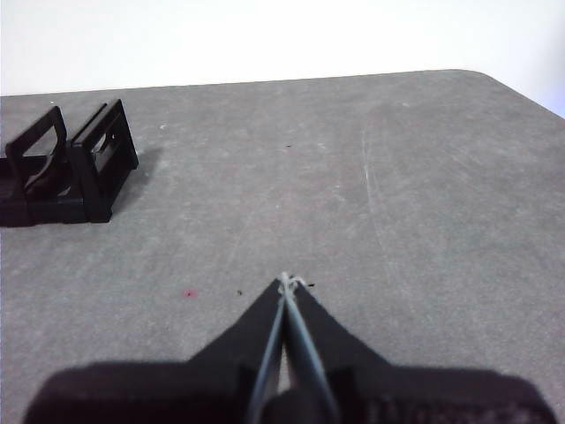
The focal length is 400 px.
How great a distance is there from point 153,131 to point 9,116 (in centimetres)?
25.4

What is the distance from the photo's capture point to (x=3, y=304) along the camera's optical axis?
282 millimetres

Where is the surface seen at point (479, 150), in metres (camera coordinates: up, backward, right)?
(0.069, -0.458, 0.218)

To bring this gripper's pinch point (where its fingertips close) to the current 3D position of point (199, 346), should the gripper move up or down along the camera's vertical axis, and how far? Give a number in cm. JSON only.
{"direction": "down", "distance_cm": 5.9}

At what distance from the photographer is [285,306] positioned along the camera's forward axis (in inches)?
4.34

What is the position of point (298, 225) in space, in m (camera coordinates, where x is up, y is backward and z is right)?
(-0.013, -0.350, 0.008)

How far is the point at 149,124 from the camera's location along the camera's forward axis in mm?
562

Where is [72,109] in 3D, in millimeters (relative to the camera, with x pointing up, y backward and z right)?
(157, -623, -337)

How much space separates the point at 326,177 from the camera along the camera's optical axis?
0.418 metres

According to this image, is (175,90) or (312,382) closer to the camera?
(312,382)

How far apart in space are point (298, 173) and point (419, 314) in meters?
0.212

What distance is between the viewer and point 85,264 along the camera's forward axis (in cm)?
31.5

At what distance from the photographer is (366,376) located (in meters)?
0.056

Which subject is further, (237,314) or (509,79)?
(509,79)

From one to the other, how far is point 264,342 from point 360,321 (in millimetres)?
187

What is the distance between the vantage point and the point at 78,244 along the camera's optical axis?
33.8 centimetres

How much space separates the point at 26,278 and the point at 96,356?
0.355 feet

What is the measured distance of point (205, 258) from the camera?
317 mm

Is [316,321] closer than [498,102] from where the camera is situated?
Yes

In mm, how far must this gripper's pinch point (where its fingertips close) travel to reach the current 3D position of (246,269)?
176

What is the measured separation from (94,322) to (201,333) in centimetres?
7.4

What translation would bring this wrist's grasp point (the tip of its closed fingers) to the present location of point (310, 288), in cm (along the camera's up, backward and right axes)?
(-3.0, -15.3, 1.5)

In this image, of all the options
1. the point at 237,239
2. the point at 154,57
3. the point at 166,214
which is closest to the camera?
the point at 237,239

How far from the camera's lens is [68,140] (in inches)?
13.13

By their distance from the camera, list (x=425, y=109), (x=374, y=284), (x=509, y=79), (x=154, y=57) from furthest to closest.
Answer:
1. (x=509, y=79)
2. (x=154, y=57)
3. (x=425, y=109)
4. (x=374, y=284)

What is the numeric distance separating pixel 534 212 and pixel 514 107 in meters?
0.274

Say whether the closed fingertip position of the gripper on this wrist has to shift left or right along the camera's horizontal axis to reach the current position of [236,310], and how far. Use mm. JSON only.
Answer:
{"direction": "left", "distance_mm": 36}
